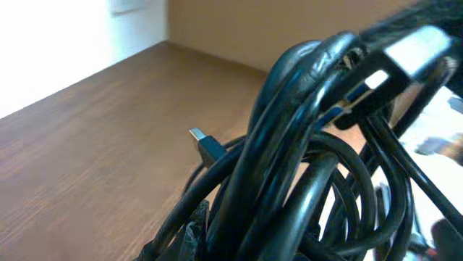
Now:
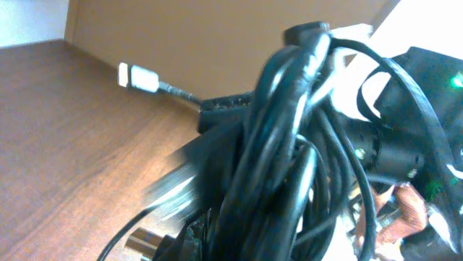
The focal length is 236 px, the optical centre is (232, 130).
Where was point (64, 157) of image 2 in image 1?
[184, 142]
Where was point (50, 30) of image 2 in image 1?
[152, 35]
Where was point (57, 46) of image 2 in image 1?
[161, 47]
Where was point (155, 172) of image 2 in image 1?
hidden
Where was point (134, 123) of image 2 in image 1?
[237, 103]
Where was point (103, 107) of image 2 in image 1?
[206, 93]
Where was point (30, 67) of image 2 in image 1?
[145, 69]
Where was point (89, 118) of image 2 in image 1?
[197, 104]
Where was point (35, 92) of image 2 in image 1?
[153, 89]
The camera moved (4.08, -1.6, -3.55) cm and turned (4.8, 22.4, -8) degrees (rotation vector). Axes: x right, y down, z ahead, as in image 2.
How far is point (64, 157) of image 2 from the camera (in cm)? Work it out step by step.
Same point in image 1: (184, 142)
Lens distortion: small
Corrected for the turn = (184, 142) rotated by (-4.8, -22.4, 8) degrees = (70, 151)
Parallax in x = 70 - 64 = 6 px, too small to triangulate
Depth ~ 45.3 cm
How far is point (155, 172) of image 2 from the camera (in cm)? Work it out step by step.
Same point in image 1: hidden, so can't triangulate
Depth ~ 53.5 cm
